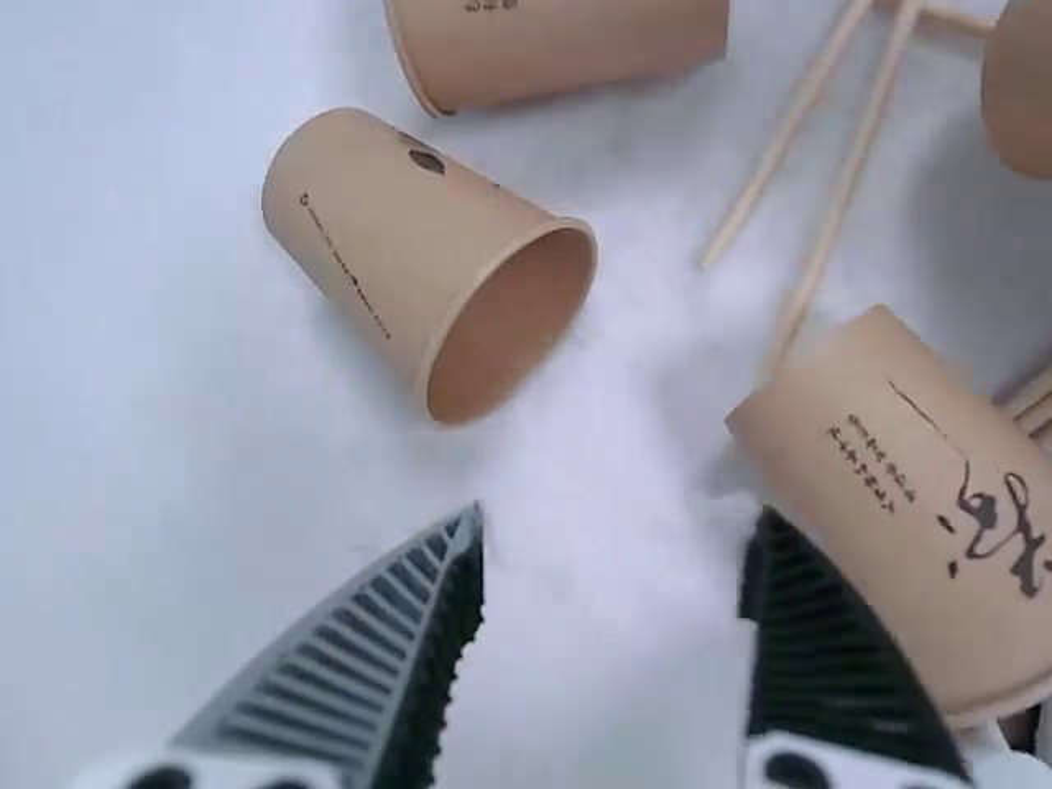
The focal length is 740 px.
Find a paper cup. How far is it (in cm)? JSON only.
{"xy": [457, 278], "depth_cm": 18.2}
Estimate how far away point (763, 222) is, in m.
0.229
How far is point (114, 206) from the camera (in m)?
0.311
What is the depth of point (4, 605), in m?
0.351
